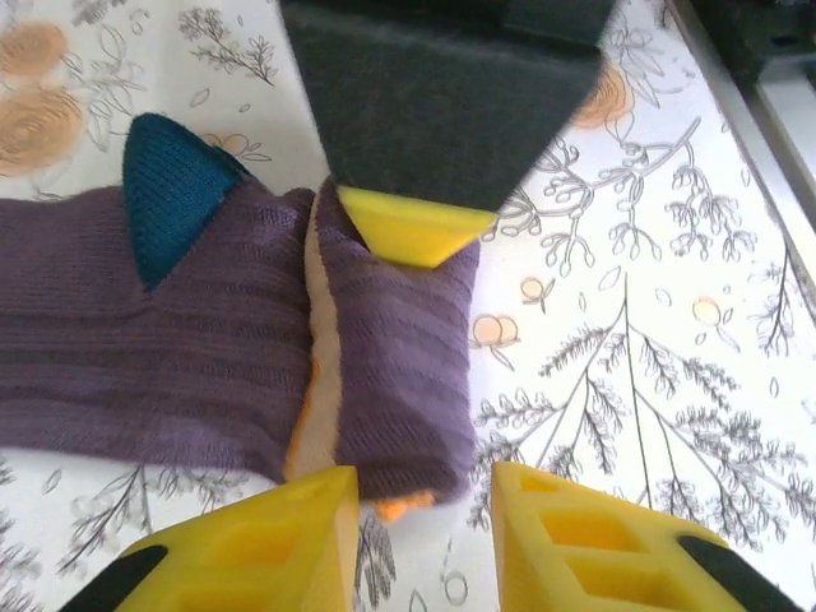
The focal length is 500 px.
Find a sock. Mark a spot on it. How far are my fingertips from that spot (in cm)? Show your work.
Where the fingertips would meet: at (421, 488), depth ≈ 9.4 cm
Sock: at (386, 407), depth ≈ 10.3 cm
Ahead = object depth − fingertip depth = 10.3 − 9.4 = 0.9 cm
Right of the fingertips ≈ -0.7 cm
Down from the fingertips ≈ -1.4 cm
Total distance = √(ahead² + right² + down²) = √(0.9² + (-0.7)² + (-1.4)²) = 1.8 cm
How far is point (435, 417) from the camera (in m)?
0.106
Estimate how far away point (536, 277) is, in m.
0.157
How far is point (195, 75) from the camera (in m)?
0.187
